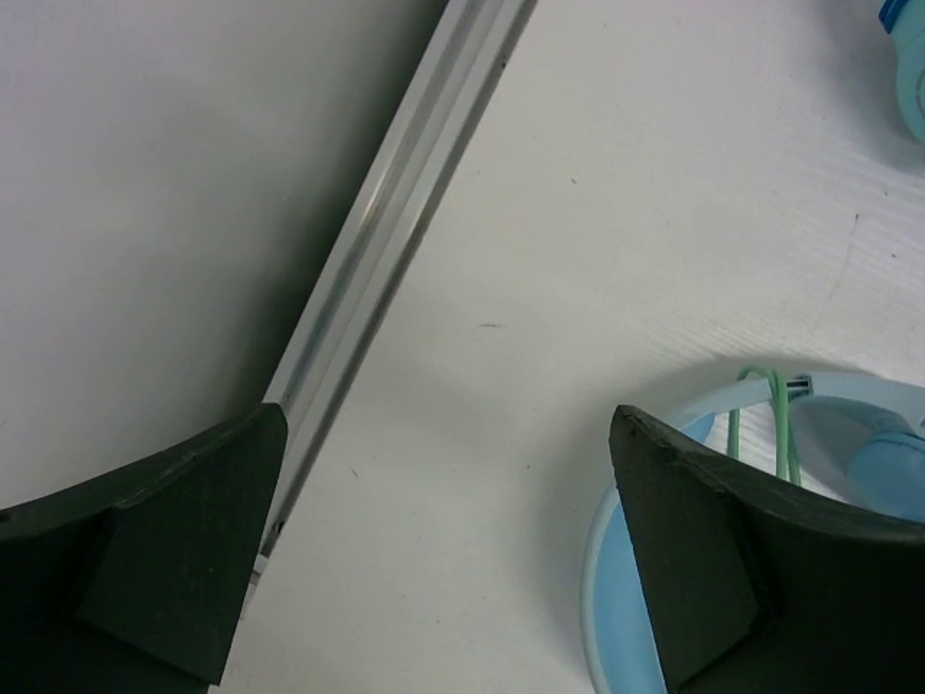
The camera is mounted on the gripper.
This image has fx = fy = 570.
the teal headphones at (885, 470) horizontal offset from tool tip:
175 millimetres to the right.
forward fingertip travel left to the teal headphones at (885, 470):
24 millimetres.
